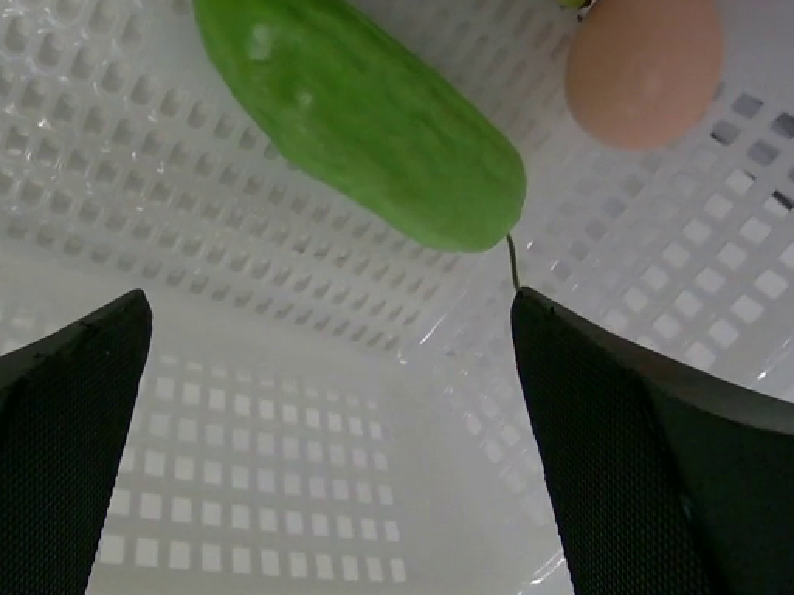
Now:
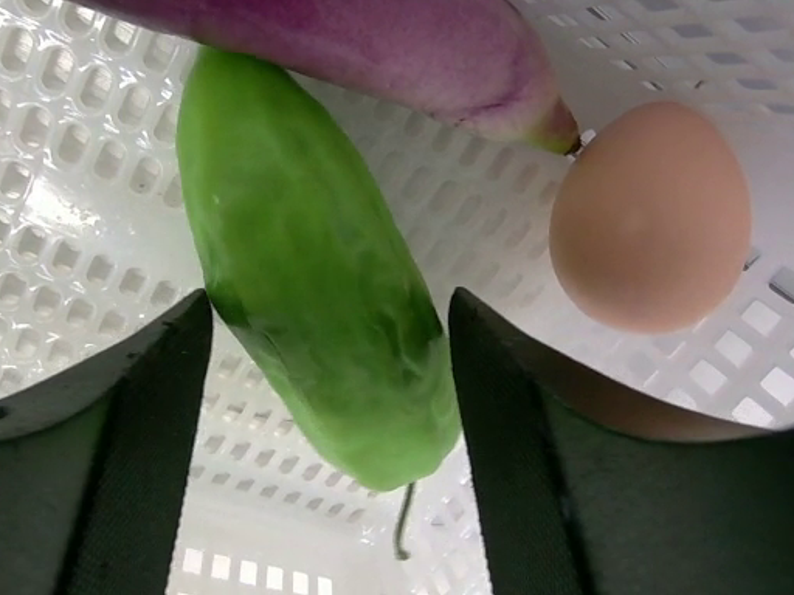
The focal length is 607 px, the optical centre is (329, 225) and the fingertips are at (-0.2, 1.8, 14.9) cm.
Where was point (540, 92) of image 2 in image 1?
out of view
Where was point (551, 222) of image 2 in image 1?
[566, 73]
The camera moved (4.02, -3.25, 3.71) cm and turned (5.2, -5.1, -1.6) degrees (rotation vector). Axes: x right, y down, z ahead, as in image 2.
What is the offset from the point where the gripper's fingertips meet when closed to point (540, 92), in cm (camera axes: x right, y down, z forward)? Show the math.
Match in image 1: out of view, so can't triangulate
Estimated depth ≈ 13.8 cm
Right of the camera = (x - centre x) × depth / focal length = (540 - 329) × 13.8 / 607 = 4.8 cm
Down from the camera = (y - centre y) × depth / focal length = (92 - 225) × 13.8 / 607 = -3.0 cm
From the fingertips = (right, down, depth) - fingertips = (4.8, -3.0, 13.8) - (-0.2, 1.8, 14.9) = (5.0, -4.8, -1.1) cm
Between the fingers? no
